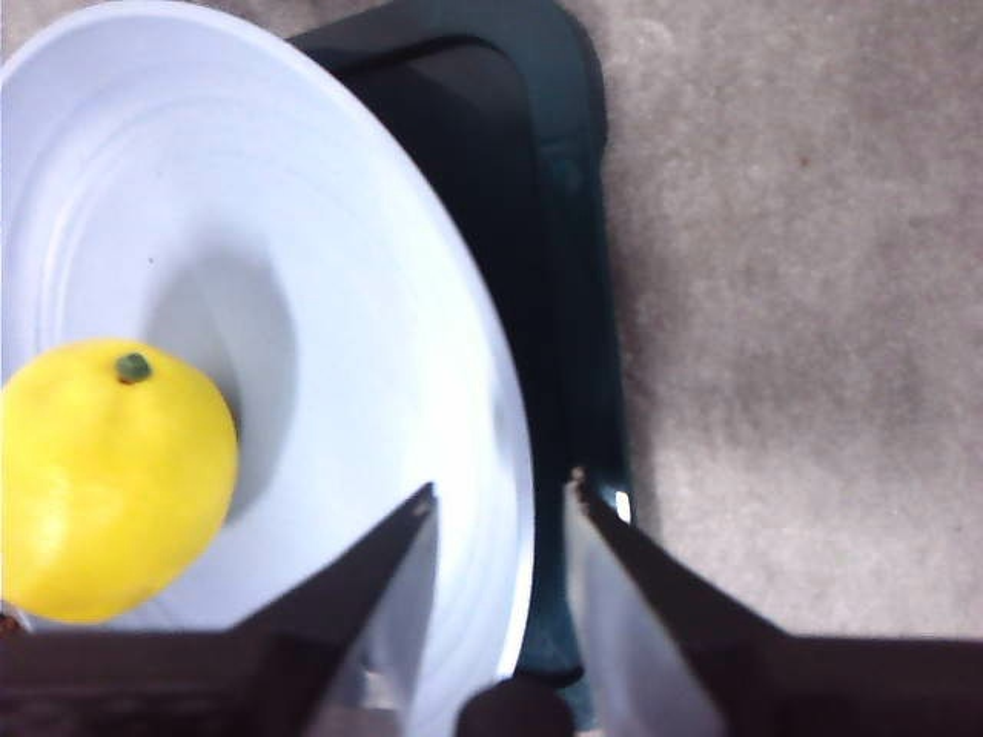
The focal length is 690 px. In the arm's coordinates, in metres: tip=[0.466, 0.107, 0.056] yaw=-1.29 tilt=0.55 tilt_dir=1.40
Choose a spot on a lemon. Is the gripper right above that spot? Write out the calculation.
Lemon: at (106, 484)
Spot straight below the gripper: (512, 530)
Gap right in the image ≈ -0.077 m
Gap up in the image ≈ 0.003 m
Image right, in the arm's axes = (cos(yaw), sin(yaw)) = (cos(-1.29), sin(-1.29)) = (0.277, -0.961)
Image up, in the arm's axes = (-sin(yaw), cos(yaw)) = (0.961, 0.277)
Move = gap right × image right + gap up × image up = -0.077 × (0.277, -0.961) + 0.003 × (0.961, 0.277) = (-0.018, 0.075) m
Target = tip + move = (0.466, 0.107) + (-0.018, 0.075) = (0.448, 0.182) m
Distance to move = √((-0.018)² + 0.075²) = 0.077 m
Lined up (within 0.02 m)? 0.077 ≥ 0.02, so no
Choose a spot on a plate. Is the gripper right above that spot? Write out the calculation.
Plate: at (307, 231)
Spot straight below the gripper: (512, 530)
Gap right in the image ≈ -0.058 m
Gap up in the image ≈ 0.054 m
Image right, in the arm's axes = (cos(yaw), sin(yaw)) = (cos(-1.29), sin(-1.29)) = (0.277, -0.961)
Image up, in the arm's axes = (-sin(yaw), cos(yaw)) = (0.961, 0.277)
Move = gap right × image right + gap up × image up = -0.058 × (0.277, -0.961) + 0.054 × (0.961, 0.277) = (0.036, 0.071) m
Target = tip + move = (0.466, 0.107) + (0.036, 0.071) = (0.502, 0.178) m
Distance to move = √(0.036² + 0.071²) = 0.080 m
Lined up (within 0.02 m)? 0.080 ≥ 0.02, so no
